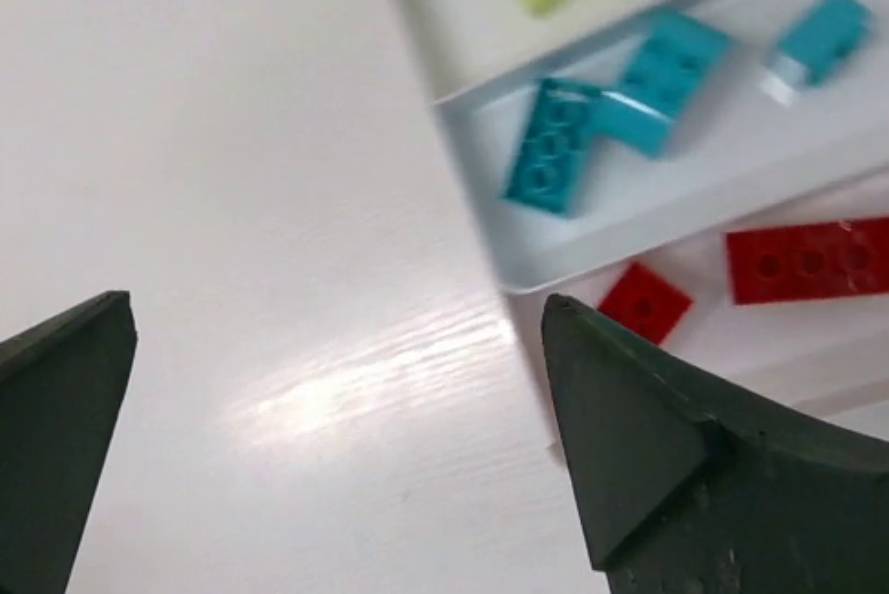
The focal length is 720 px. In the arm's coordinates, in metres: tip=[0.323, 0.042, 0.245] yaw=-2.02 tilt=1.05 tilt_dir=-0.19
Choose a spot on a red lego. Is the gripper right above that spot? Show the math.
Red lego: at (831, 260)
Spot straight below the gripper: (546, 311)
Error right in the picture ≈ 0.121 m
Error up in the picture ≈ 0.022 m
Picture right, in the arm's axes = (cos(yaw), sin(yaw)) = (cos(-2.02), sin(-2.02)) = (-0.434, -0.901)
Picture up, in the arm's axes = (-sin(yaw), cos(yaw)) = (0.901, -0.434)
Move = error right · picture right + error up · picture up = 0.121 · (-0.434, -0.901) + 0.022 · (0.901, -0.434) = (-0.033, -0.119) m
New position = tip + move = (0.323, 0.042) + (-0.033, -0.119) = (0.290, -0.077) m
Length of the move = √((-0.033)² + (-0.119)²) = 0.123 m
Lined up (within 0.02 m)? 0.123 ≥ 0.02, so no
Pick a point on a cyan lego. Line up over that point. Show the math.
Cyan lego: at (641, 110)
Spot straight below the gripper: (546, 311)
Error right in the picture ≈ 0.051 m
Error up in the picture ≈ 0.087 m
Picture right, in the arm's axes = (cos(yaw), sin(yaw)) = (cos(-2.02), sin(-2.02)) = (-0.434, -0.901)
Picture up, in the arm's axes = (-sin(yaw), cos(yaw)) = (0.901, -0.434)
Move = error right · picture right + error up · picture up = 0.051 · (-0.434, -0.901) + 0.087 · (0.901, -0.434) = (0.056, -0.084) m
New position = tip + move = (0.323, 0.042) + (0.056, -0.084) = (0.379, -0.042) m
Length of the move = √(0.056² + (-0.084)²) = 0.101 m
Already lined up (within 0.02 m)? 0.101 ≥ 0.02, so no
